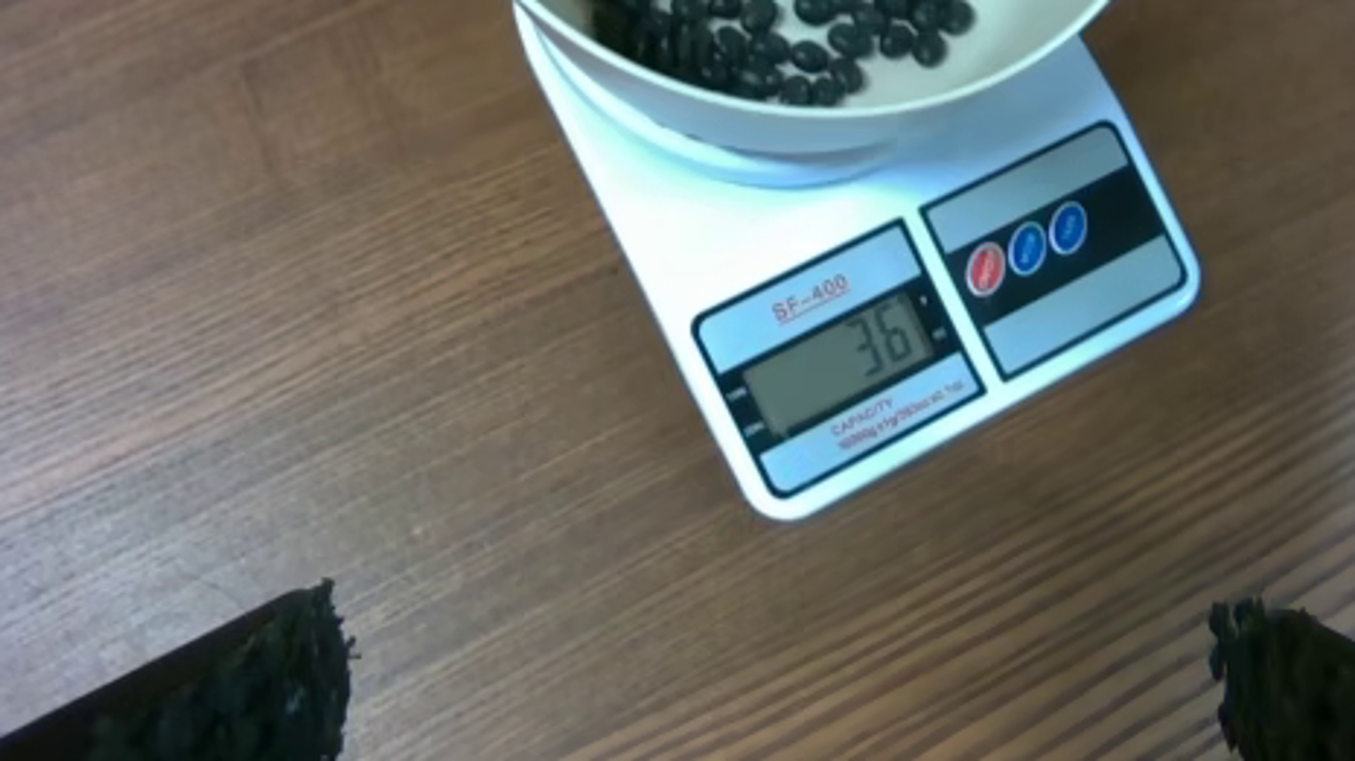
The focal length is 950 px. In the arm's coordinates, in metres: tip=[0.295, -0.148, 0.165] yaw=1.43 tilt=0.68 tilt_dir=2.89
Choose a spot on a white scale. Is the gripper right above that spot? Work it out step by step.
White scale: at (884, 287)
Going straight down, the gripper lands at: (743, 567)
Error right in the picture: about 0.037 m
Error up in the picture: about 0.078 m
Picture right, in the arm's axes = (cos(yaw), sin(yaw)) = (cos(1.43), sin(1.43)) = (0.140, 0.990)
Picture up, in the arm's axes = (-sin(yaw), cos(yaw)) = (-0.990, 0.140)
Move = error right * picture right + error up * picture up = 0.037 * (0.140, 0.990) + 0.078 * (-0.990, 0.140) = (-0.072, 0.048) m
New position = tip + move = (0.295, -0.148) + (-0.072, 0.048) = (0.223, -0.100) m
Length of the move = sqrt((-0.072)^2 + 0.048^2) = 0.087 m
Lined up (within 0.02 m)? 0.087 >= 0.02, so no
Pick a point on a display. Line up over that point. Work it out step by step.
Display: at (866, 351)
Going straight down, the gripper lands at: (743, 567)
Error right in the picture: about 0.032 m
Error up in the picture: about 0.059 m
Picture right, in the arm's axes = (cos(yaw), sin(yaw)) = (cos(1.43), sin(1.43)) = (0.140, 0.990)
Picture up, in the arm's axes = (-sin(yaw), cos(yaw)) = (-0.990, 0.140)
Move = error right * picture right + error up * picture up = 0.032 * (0.140, 0.990) + 0.059 * (-0.990, 0.140) = (-0.054, 0.040) m
New position = tip + move = (0.295, -0.148) + (-0.054, 0.040) = (0.241, -0.108) m
Length of the move = sqrt((-0.054)^2 + 0.040^2) = 0.067 m
Lined up to begin with (within 0.02 m)? 0.067 >= 0.02, so no
